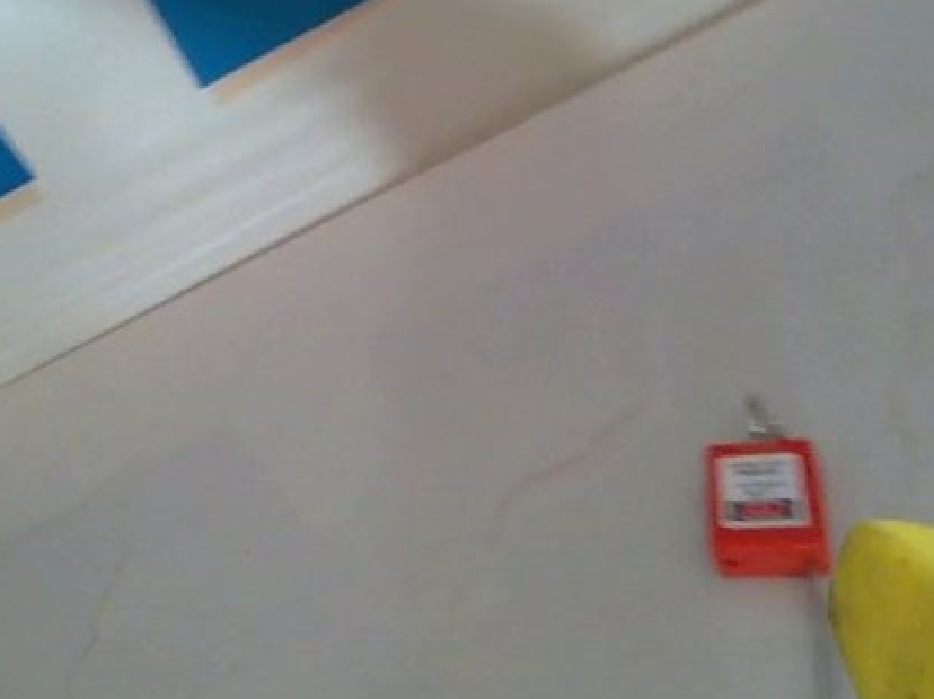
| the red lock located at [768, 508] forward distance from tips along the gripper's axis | 17.3 cm |
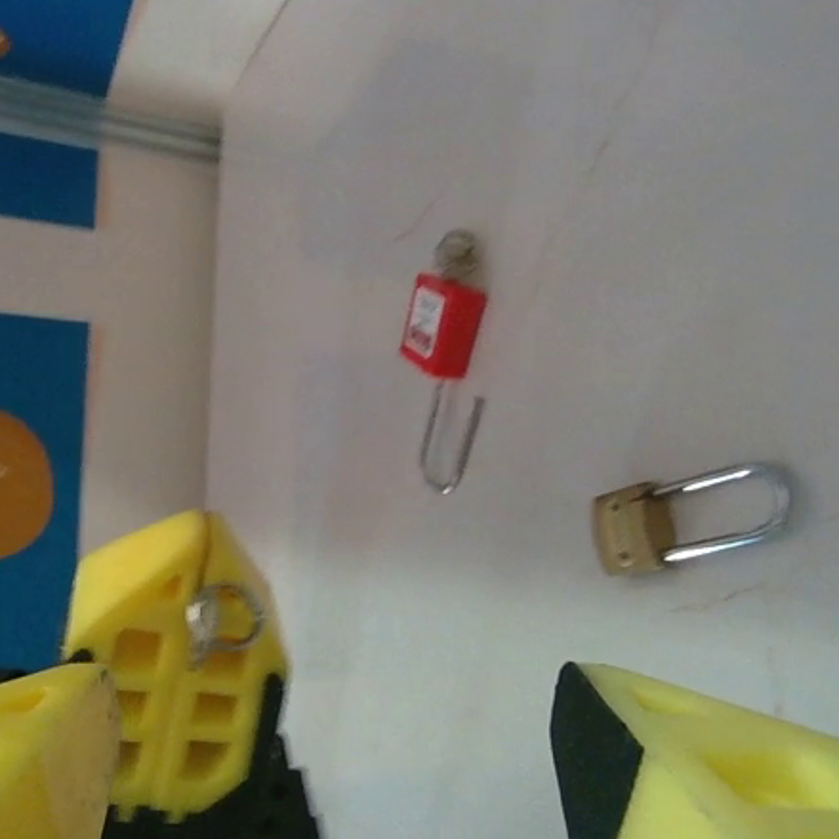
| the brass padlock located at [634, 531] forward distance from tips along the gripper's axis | 14.6 cm |
